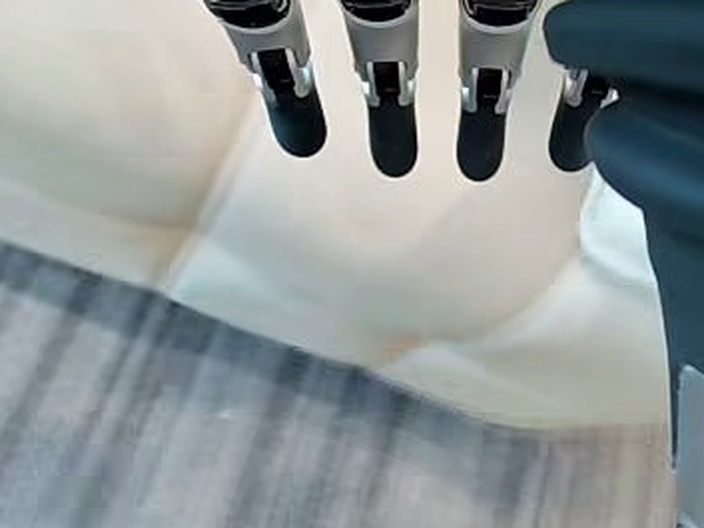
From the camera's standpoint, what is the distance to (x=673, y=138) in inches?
2.13

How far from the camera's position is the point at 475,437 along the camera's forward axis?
28.84 inches

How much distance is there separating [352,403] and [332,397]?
24 mm

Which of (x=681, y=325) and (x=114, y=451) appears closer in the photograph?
(x=681, y=325)

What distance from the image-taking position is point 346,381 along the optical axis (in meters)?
0.686

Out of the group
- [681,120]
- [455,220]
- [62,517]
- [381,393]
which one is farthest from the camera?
[381,393]

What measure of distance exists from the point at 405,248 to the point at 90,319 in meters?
0.378

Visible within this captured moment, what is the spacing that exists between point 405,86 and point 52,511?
536 mm

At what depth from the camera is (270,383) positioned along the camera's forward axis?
65.4 cm

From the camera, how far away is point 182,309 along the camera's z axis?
0.633m

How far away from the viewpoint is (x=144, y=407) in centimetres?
60.3

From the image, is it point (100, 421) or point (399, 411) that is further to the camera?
point (399, 411)

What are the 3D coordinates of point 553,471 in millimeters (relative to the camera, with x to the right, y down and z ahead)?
(259, 267, 764)

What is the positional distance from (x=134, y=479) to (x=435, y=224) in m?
0.407

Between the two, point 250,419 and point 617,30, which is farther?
point 250,419

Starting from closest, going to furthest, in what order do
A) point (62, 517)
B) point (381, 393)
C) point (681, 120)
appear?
1. point (681, 120)
2. point (62, 517)
3. point (381, 393)

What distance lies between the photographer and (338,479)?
2.151 ft

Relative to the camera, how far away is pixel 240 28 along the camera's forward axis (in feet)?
0.440

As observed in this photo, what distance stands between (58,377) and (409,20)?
1.765 ft

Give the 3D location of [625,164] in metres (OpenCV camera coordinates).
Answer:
(0.027, -0.010, 0.060)

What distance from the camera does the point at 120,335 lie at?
0.611 metres

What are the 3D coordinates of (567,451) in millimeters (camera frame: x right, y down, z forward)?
(283, 247, 780)

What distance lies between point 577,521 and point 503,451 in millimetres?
144
